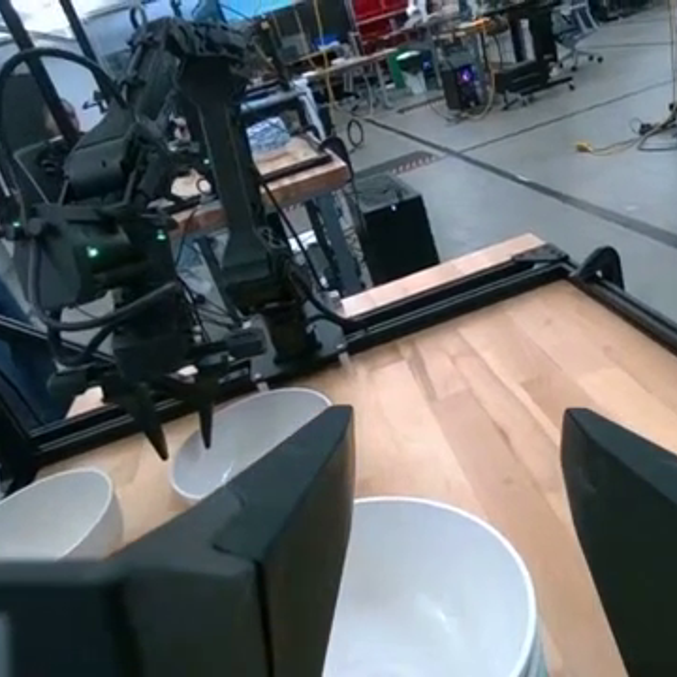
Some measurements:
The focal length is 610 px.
Q: Measure how far the bowl at (435, 619) is from the gripper's fingertips. Answer in m.
A: 0.300 m.
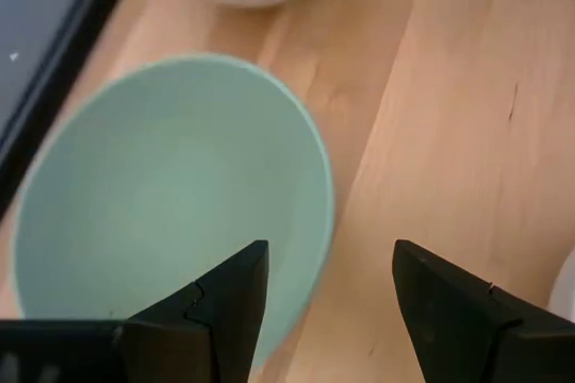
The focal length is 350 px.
Q: Measure how far the bowl at (181, 173) is from the gripper's fingertips. Answer in m.
A: 0.098 m.
